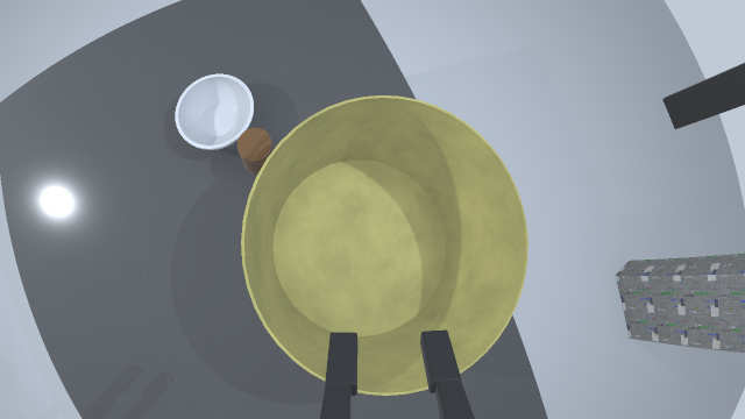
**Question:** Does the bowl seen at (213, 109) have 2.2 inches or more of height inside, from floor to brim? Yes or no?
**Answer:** No

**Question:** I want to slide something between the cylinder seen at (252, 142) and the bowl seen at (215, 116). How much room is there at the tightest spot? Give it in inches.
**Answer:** 0.3 inches

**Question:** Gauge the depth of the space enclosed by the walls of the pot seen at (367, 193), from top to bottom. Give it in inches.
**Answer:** 5.4 inches

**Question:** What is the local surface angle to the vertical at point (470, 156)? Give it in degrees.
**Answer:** 3°

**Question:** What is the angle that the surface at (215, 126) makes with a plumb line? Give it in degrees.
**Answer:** 90°

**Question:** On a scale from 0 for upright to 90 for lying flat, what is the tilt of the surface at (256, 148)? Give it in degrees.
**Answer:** 90°

